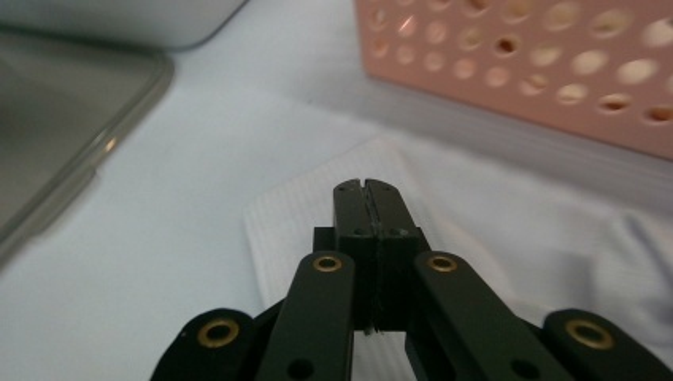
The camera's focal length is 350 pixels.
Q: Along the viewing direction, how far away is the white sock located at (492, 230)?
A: 13.6 cm
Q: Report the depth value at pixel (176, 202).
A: 16.7 cm
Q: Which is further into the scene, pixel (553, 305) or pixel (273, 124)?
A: pixel (273, 124)
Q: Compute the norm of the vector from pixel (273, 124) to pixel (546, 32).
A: 13.0 cm
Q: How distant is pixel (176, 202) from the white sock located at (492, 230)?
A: 14.3 cm
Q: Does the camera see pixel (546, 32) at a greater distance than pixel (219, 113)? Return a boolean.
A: false
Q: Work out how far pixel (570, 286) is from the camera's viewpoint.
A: 12.1 cm
